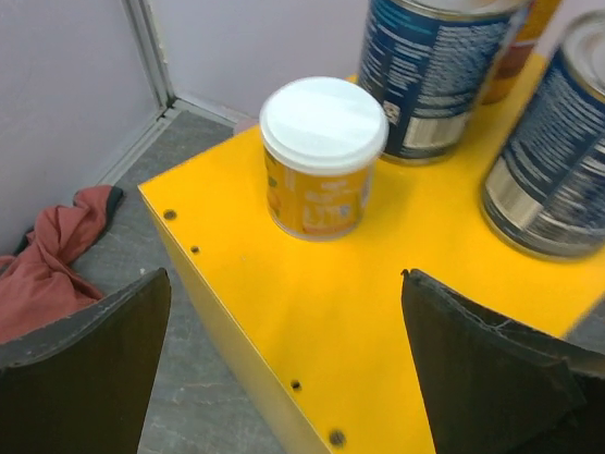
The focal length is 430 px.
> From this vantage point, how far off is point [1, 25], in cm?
The camera is 53.8 centimetres from point [1, 25].
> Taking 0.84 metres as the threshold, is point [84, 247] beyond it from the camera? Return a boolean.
False
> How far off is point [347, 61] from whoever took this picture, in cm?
62.8 centimetres.
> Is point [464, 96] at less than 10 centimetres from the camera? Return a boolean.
False
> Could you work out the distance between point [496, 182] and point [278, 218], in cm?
Straight line: 13.3 centimetres.
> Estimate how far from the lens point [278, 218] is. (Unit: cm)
Around 26.3 centimetres.
